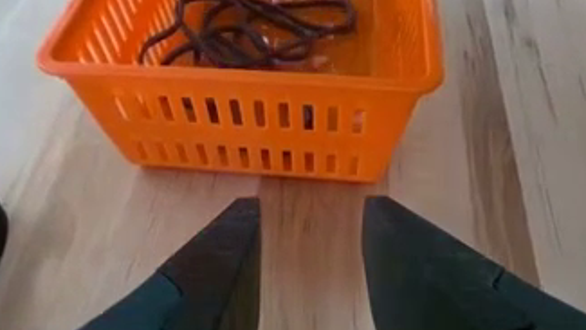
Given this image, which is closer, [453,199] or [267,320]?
[267,320]

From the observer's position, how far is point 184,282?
71 millimetres

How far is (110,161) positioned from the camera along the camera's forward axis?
21.0 centimetres

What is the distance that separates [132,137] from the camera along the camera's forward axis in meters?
0.187

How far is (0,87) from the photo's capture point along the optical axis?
0.237 meters

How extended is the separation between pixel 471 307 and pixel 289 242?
0.121 metres

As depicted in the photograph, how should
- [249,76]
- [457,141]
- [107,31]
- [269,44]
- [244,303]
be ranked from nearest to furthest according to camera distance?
[244,303]
[249,76]
[107,31]
[457,141]
[269,44]

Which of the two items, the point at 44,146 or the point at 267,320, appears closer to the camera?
the point at 267,320

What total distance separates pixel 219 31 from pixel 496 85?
0.115m

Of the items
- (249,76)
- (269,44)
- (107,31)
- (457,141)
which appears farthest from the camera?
(269,44)

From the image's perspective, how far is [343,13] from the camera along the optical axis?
0.854 ft

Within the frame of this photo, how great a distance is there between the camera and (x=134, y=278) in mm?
179

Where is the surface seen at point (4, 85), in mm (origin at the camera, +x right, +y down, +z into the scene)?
(-121, -33, 238)

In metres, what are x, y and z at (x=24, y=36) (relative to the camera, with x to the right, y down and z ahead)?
(-0.124, -0.059, 0.260)

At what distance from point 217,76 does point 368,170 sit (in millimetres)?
62

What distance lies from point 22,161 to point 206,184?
0.231 ft

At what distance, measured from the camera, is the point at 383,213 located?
0.321 ft

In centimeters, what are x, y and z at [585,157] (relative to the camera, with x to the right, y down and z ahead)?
(10.1, -0.3, 20.7)

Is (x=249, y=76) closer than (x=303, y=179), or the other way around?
(x=249, y=76)

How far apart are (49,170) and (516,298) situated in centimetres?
17.9

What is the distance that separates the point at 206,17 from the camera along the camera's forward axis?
0.253 m

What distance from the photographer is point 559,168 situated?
0.671 feet
